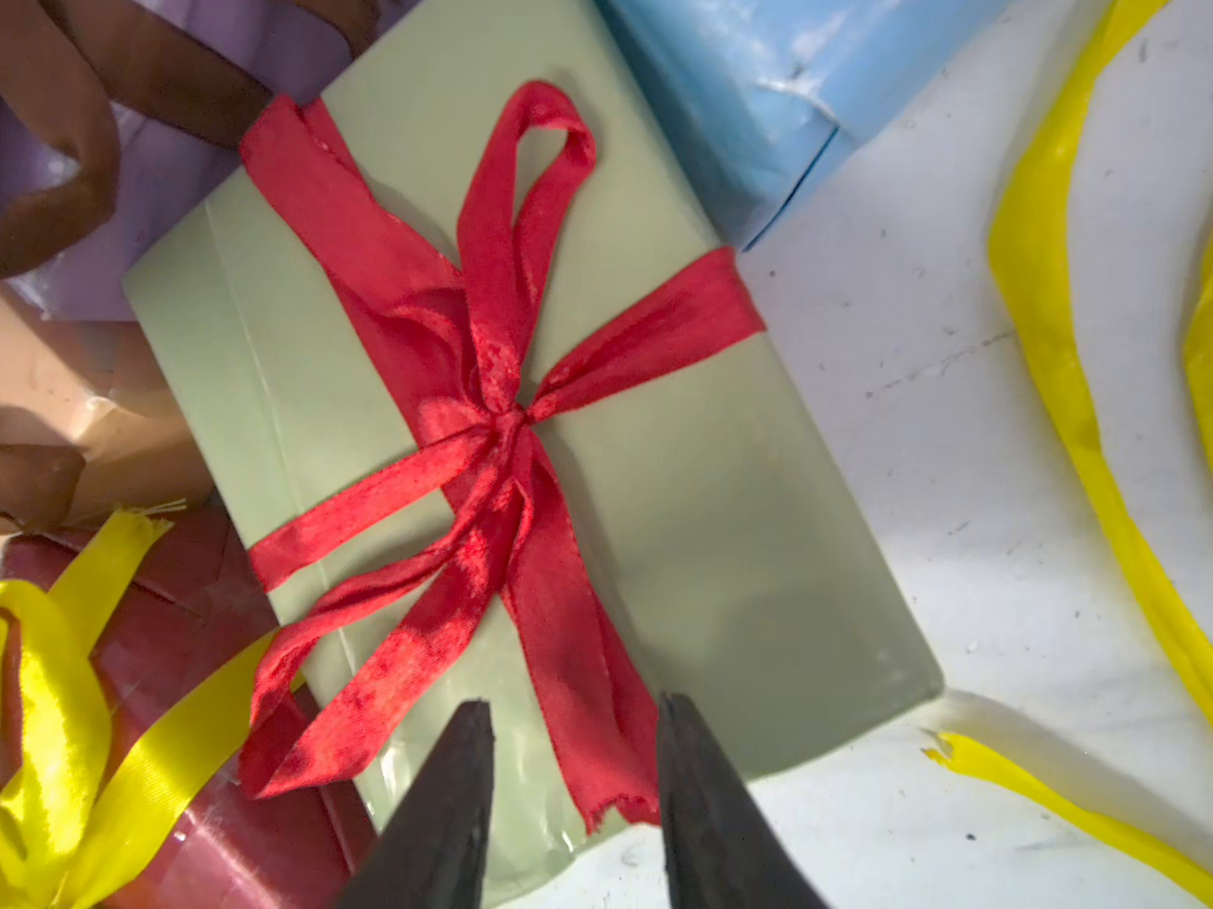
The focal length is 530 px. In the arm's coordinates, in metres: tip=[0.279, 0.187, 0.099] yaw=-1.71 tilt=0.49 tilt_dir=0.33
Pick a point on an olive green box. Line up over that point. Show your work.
Olive green box: pixel (704, 488)
Spot straight below the gripper: (588, 685)
Offset right in the picture: about 0.023 m
Offset up in the picture: about 0.039 m
Picture right, in the arm's axes = (cos(yaw), sin(yaw)) = (cos(-1.71), sin(-1.71)) = (-0.139, -0.990)
Picture up, in the arm's axes = (-sin(yaw), cos(yaw)) = (0.990, -0.139)
Move = offset right * picture right + offset up * picture up = 0.023 * (-0.139, -0.990) + 0.039 * (0.990, -0.139) = (0.035, -0.028) m
Target = tip + move = (0.279, 0.187) + (0.035, -0.028) = (0.314, 0.159) m
Distance to move = sqrt(0.035^2 + (-0.028)^2) = 0.045 m
Lined up to begin with (within 0.02 m)? 0.045 >= 0.02, so no
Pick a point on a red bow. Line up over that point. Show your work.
Red bow: pixel (510, 422)
Spot straight below the gripper: (588, 685)
Offset right in the picture: about -0.016 m
Offset up in the picture: about 0.050 m
Picture right, in the arm's axes = (cos(yaw), sin(yaw)) = (cos(-1.71), sin(-1.71)) = (-0.139, -0.990)
Picture up, in the arm's axes = (-sin(yaw), cos(yaw)) = (0.990, -0.139)
Move = offset right * picture right + offset up * picture up = -0.016 * (-0.139, -0.990) + 0.050 * (0.990, -0.139) = (0.052, 0.009) m
Target = tip + move = (0.279, 0.187) + (0.052, 0.009) = (0.331, 0.196) m
Distance to move = sqrt(0.052^2 + 0.009^2) = 0.053 m
Lined up to begin with (within 0.02 m)? 0.053 >= 0.02, so no
